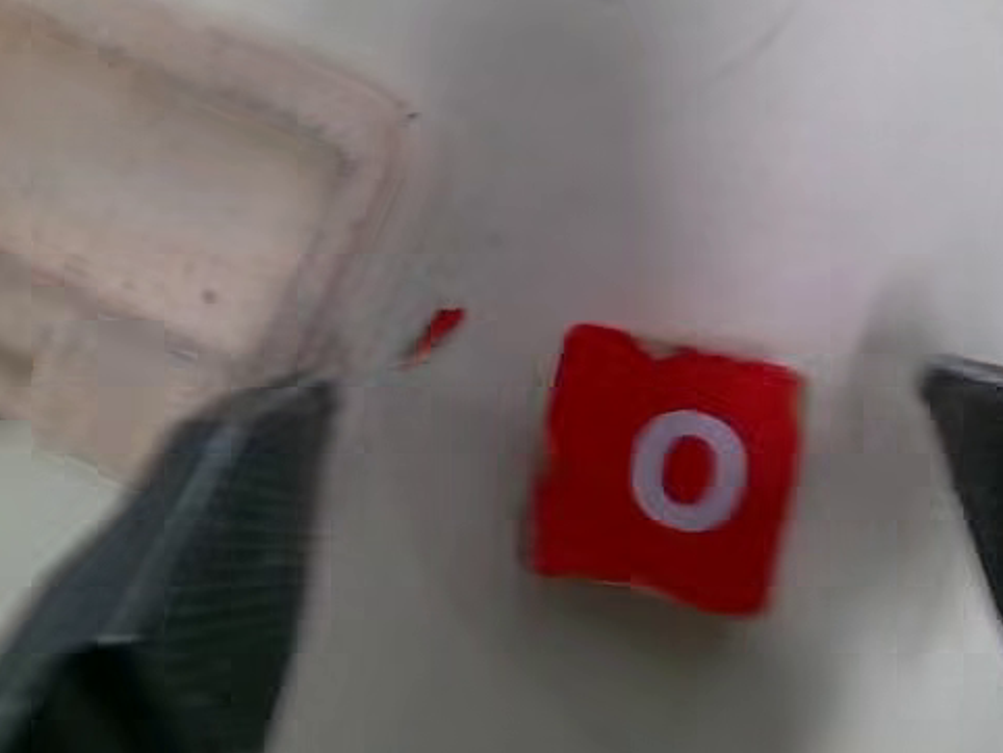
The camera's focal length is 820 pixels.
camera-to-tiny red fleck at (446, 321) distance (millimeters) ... 111
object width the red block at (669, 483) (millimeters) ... 30
